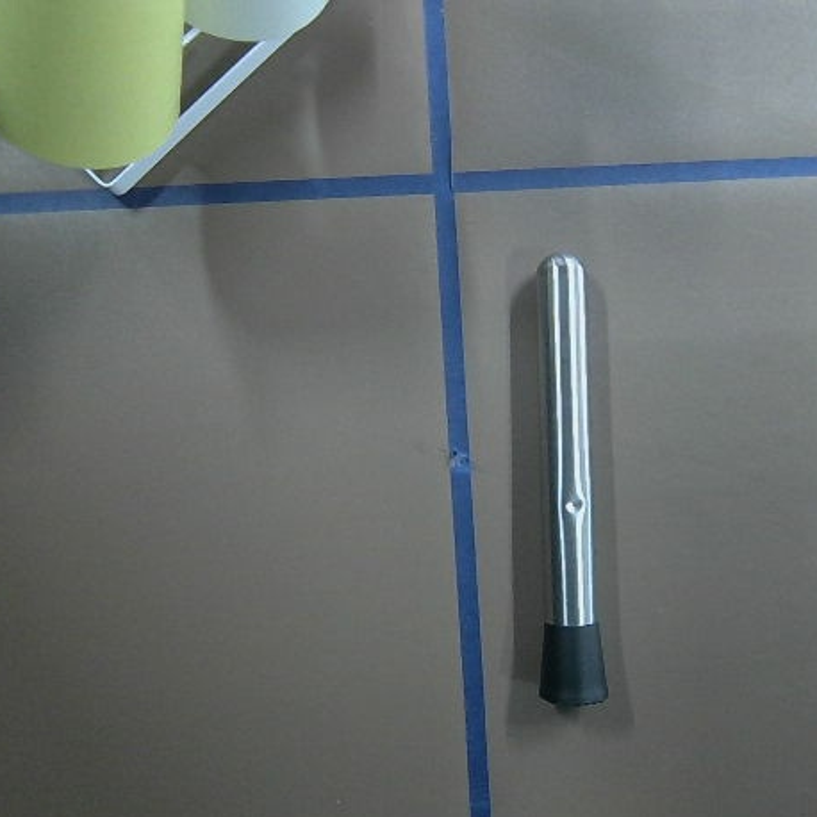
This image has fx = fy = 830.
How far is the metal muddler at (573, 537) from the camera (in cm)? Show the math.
True size: about 20.5 cm
Edges: (572, 257), (574, 705)
Size in the image = sqrt((574 - 572)^2 + (705 - 257)^2) = 448 px
Depth = focal length * true size / size in the image = 830 * 20.5 / 448 = 38.0 cm
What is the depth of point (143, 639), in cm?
38.9
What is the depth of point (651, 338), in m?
0.405
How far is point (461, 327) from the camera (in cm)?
40.0
